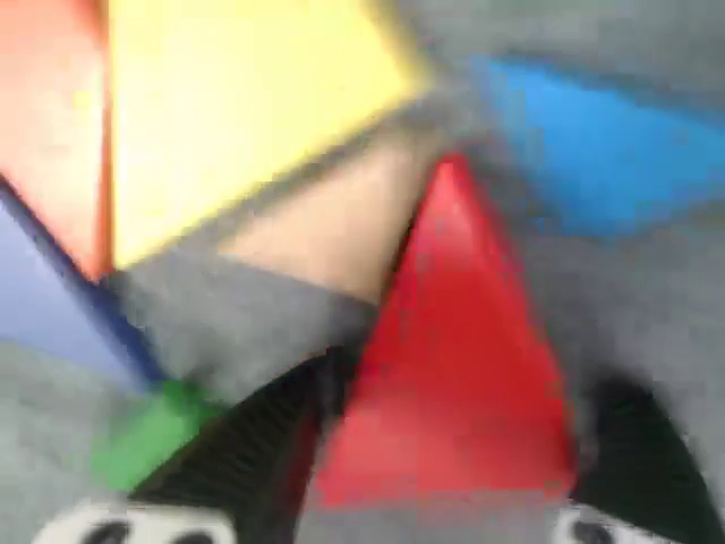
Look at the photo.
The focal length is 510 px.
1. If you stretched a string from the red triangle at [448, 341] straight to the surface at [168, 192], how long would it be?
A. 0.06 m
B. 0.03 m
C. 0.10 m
A.
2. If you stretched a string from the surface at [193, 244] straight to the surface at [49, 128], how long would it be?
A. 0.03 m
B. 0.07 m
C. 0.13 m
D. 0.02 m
A.
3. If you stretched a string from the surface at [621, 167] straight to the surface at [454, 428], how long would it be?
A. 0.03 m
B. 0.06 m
B.
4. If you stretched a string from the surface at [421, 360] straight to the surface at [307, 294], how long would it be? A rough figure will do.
0.03 m.
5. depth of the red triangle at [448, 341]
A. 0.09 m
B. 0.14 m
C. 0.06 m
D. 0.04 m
A.
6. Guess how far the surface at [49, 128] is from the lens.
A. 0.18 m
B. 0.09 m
B.
